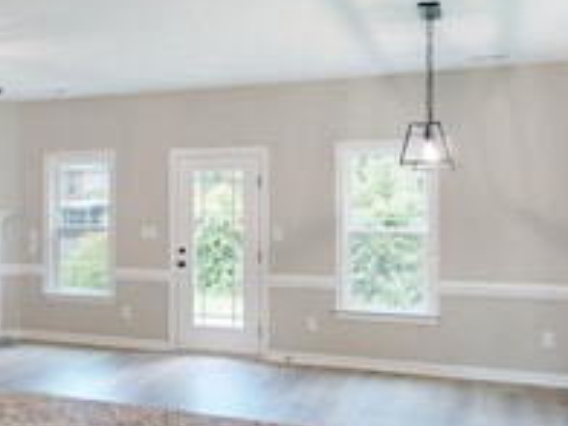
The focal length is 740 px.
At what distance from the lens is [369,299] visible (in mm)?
6603

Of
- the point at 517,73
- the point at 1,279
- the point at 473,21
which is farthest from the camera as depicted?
the point at 1,279

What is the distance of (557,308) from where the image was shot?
6170mm

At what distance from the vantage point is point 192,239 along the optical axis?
7.07 meters

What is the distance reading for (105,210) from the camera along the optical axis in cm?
732

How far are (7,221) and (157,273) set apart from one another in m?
1.76

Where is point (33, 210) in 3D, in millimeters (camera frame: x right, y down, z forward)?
(-2665, -30, 7434)

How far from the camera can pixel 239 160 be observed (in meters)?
6.89

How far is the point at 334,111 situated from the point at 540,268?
2099mm

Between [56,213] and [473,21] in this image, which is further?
[56,213]

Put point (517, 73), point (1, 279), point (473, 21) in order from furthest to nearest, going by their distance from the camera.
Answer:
point (1, 279) → point (517, 73) → point (473, 21)

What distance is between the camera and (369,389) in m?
5.84

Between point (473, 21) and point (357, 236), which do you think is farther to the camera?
point (357, 236)

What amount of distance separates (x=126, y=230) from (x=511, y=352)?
144 inches

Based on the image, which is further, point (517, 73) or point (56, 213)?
point (56, 213)

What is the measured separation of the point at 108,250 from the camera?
729 cm

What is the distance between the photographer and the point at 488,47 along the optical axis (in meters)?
5.44

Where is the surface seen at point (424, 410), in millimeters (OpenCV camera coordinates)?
(923, 1362, 5297)

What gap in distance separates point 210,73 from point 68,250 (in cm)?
259

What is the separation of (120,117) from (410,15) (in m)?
3.65

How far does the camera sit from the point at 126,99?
23.4 feet

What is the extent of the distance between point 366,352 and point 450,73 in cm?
246

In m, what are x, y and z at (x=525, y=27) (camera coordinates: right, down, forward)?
(1.46, -1.16, 4.83)
